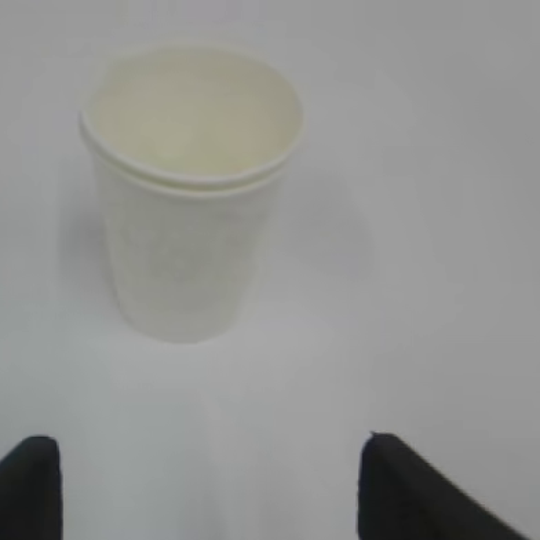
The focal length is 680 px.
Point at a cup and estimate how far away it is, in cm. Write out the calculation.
Pixel: (190, 127)
Edge pixels: (126, 316), (216, 45)
Apparent size = √((216 − 126)² + (316 − 45)²) = 286 px
Real size ≈ 10.2 cm
Depth = focal length × real size ÷ apparent size = 680 × 10.2 ÷ 286 = 24.3 cm
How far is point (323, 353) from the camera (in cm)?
25.9
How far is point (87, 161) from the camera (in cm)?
32.6
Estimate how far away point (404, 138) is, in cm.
35.2
